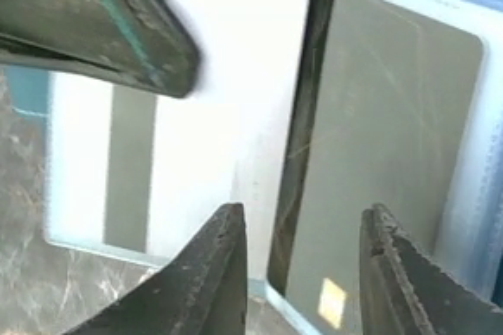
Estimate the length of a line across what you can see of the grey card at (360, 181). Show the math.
Real size ~ 7.8 cm
Edge pixels: (323, 332), (403, 8)
Apparent size = sqrt((403 - 323)**2 + (332 - 8)**2) = 334 px
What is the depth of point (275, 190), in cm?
19.1
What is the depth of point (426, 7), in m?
0.152
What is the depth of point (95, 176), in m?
0.199
